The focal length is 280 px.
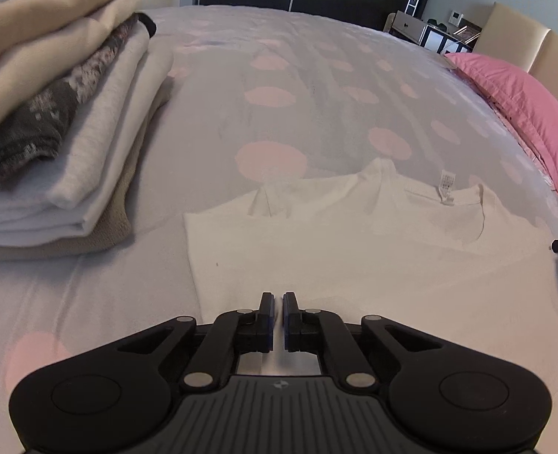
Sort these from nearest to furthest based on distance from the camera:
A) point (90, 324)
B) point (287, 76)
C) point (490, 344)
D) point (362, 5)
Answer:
point (90, 324)
point (490, 344)
point (287, 76)
point (362, 5)

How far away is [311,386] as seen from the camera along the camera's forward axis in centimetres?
5.6

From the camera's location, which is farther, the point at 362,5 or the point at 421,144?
the point at 362,5

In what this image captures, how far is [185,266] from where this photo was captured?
0.186m

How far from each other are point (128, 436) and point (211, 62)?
511 mm

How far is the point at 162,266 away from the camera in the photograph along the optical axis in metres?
0.183

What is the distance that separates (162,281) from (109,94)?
0.476 feet

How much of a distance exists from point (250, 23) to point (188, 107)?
558 millimetres

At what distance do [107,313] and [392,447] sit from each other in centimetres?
18.0

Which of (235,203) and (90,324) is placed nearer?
(90,324)

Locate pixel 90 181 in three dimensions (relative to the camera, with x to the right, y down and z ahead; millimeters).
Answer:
(-112, -28, 136)

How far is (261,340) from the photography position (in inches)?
3.66

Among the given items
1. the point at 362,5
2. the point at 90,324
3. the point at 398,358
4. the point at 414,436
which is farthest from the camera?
the point at 362,5

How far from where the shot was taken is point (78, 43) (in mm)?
126

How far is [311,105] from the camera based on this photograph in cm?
36.2

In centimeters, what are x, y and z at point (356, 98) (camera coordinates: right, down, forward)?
(12.9, -21.4, 41.4)

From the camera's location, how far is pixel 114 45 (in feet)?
0.567

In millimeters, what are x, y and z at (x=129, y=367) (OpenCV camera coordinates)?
(-38, 35, 57)

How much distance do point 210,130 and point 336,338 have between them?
26.8 centimetres

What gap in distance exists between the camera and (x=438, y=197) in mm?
288

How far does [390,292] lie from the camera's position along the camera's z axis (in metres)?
0.200

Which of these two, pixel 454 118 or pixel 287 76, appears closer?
pixel 287 76

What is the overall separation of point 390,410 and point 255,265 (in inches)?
6.14
